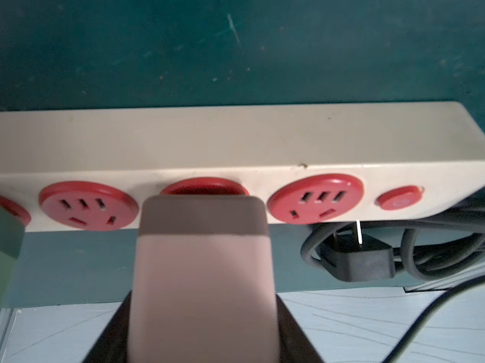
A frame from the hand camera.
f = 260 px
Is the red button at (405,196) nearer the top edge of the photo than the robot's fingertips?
Yes.
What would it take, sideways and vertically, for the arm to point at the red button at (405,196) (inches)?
Right by 3.0 inches; up by 1.3 inches.
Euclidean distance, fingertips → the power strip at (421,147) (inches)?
3.7 inches.
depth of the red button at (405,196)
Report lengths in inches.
3.8 inches.
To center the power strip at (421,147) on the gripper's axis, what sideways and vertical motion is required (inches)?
Right by 2.9 inches; up by 2.0 inches.
